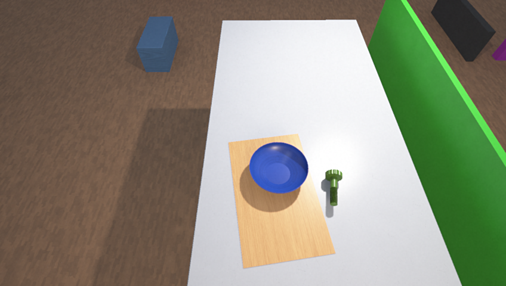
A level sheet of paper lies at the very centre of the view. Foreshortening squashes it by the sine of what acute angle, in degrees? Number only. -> 54
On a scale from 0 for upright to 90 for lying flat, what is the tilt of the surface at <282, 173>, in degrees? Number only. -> 90
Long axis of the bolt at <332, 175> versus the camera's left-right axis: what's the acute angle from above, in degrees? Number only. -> 80
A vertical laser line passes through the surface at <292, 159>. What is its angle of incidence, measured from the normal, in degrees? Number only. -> 34
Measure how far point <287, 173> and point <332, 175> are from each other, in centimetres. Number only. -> 12.4
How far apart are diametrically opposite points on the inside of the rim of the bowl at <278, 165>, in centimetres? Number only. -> 16.1
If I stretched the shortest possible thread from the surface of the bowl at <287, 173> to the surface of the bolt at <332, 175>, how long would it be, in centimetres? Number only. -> 5.1
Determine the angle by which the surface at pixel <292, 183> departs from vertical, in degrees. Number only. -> 58
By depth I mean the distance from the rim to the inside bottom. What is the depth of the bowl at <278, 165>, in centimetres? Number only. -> 4.2
